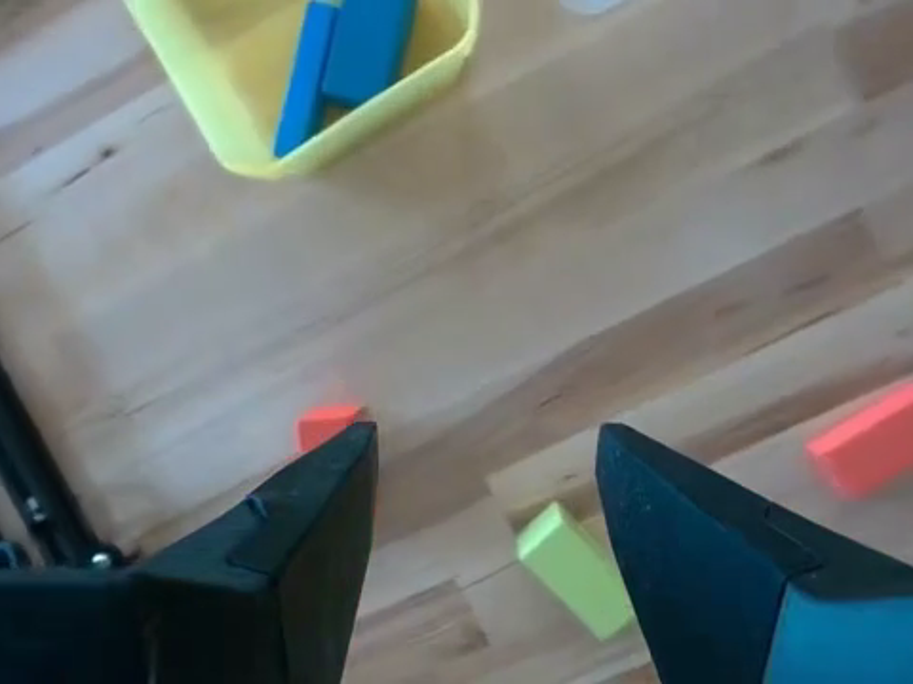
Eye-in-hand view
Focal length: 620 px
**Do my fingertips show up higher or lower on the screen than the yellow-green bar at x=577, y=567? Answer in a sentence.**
The fingertips are higher in the picture.

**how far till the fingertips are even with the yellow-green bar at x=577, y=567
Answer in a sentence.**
Moving straight along its axis, the tool tip reaches the level of the yellow-green bar at x=577, y=567 after 160 millimeters.

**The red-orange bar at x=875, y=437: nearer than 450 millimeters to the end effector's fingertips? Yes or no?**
yes

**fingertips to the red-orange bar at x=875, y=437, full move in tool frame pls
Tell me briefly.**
Move 201 millimeters right, 88 millimeters down and 169 millimeters forward.

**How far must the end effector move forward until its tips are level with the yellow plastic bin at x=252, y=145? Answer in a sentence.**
The remaining forward travel before the fingers are even with the yellow plastic bin is 240 millimeters.

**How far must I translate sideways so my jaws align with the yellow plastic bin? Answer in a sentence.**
The arm's lateral step to align the jaws with the yellow plastic bin is 110 millimeters left.

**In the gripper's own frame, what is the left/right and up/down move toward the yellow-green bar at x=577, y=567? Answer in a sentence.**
The lateral and vertical move bringing the gripper in line with the yellow-green bar at x=577, y=567 is 58 millimeters right and 156 millimeters down.

